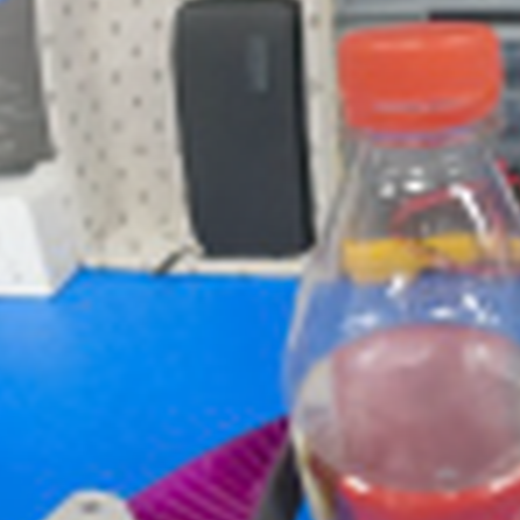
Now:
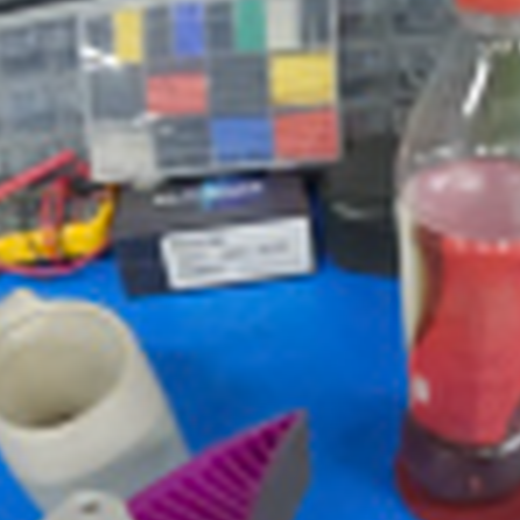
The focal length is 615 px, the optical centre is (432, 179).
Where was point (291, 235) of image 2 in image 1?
out of view
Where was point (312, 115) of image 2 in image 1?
out of view
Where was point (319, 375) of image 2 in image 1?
out of view
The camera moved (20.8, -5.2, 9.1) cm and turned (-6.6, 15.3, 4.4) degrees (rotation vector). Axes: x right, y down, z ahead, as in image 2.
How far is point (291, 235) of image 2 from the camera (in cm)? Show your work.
In image 1: out of view, so can't triangulate
Estimated depth ≈ 40.4 cm
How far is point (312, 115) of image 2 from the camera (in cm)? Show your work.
In image 1: out of view, so can't triangulate
Estimated depth ≈ 44.4 cm
